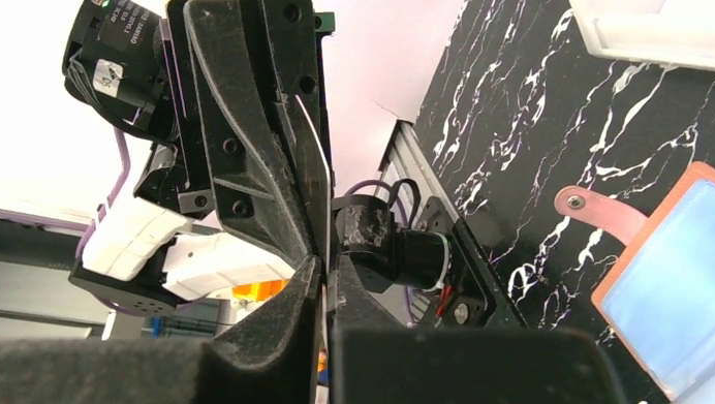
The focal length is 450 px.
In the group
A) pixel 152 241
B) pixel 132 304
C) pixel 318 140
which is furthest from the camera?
pixel 132 304

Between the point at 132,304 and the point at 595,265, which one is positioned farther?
the point at 132,304

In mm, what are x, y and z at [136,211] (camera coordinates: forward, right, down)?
(367, -183, 8)

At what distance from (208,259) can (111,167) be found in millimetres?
368

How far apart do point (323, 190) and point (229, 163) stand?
5.7cm

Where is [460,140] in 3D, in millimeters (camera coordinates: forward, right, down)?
(532, 121, -73)

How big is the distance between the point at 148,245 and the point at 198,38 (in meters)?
0.29

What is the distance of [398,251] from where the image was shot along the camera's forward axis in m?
0.45

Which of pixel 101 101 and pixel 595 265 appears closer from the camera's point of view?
pixel 101 101

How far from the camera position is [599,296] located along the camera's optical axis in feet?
0.94

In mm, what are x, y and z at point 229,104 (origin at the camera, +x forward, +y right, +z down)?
(175, -50, -38)

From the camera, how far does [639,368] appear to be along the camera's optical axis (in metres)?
0.25

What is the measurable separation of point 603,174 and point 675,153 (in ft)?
0.17

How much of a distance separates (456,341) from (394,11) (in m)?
0.67

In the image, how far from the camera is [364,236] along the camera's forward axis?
426mm

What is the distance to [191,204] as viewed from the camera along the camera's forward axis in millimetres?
215

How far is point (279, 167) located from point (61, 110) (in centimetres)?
66.3

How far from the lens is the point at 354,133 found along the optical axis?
74.1cm

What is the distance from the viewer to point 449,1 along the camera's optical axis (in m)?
0.64

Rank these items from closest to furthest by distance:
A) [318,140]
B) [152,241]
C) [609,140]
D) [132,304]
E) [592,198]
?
[318,140] < [592,198] < [609,140] < [152,241] < [132,304]

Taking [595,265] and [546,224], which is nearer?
[595,265]

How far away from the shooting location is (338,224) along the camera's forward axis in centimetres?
43.7

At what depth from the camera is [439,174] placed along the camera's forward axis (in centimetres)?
56.6
